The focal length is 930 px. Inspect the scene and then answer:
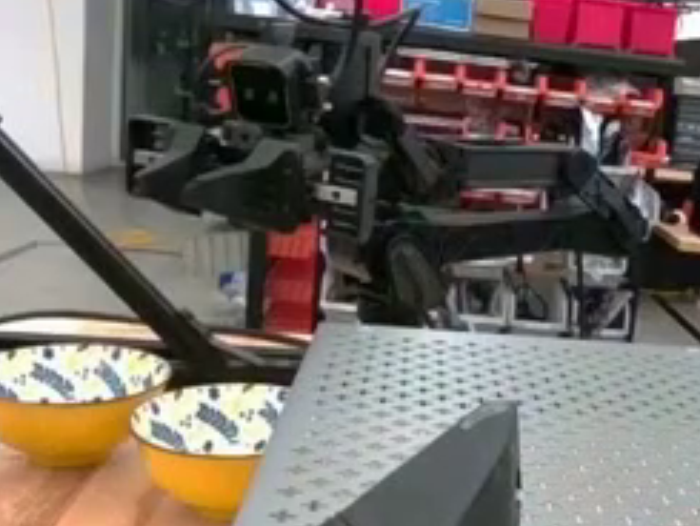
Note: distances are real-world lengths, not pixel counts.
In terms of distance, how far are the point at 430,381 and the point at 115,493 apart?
0.908 ft

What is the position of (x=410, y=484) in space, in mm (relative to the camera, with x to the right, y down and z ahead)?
(5, 19, 79)

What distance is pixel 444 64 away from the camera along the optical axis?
2.689 meters

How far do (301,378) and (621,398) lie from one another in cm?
13.8

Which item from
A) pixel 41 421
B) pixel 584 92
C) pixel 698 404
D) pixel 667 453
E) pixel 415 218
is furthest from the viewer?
pixel 584 92

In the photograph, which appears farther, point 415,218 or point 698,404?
point 415,218

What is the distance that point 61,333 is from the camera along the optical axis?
0.855 metres

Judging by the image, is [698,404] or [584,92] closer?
[698,404]

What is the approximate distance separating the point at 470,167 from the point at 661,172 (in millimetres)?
2048

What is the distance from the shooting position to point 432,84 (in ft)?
8.861

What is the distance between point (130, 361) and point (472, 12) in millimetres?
2117

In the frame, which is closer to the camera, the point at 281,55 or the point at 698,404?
the point at 698,404

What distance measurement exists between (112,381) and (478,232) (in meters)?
0.314

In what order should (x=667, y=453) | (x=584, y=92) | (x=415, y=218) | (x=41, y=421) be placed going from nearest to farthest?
(x=667, y=453)
(x=41, y=421)
(x=415, y=218)
(x=584, y=92)

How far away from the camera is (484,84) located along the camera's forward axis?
2630 mm

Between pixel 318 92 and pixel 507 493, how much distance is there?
625mm

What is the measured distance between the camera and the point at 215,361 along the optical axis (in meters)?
0.791

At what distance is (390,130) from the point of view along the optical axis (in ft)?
2.381

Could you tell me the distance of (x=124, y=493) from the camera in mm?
607

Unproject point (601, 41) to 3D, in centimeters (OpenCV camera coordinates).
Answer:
(70.0, -62.1, 250.9)

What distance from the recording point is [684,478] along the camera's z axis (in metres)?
0.313

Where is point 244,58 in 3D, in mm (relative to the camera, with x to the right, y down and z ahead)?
(-66, -138, 658)

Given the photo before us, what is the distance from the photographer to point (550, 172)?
2.795 ft
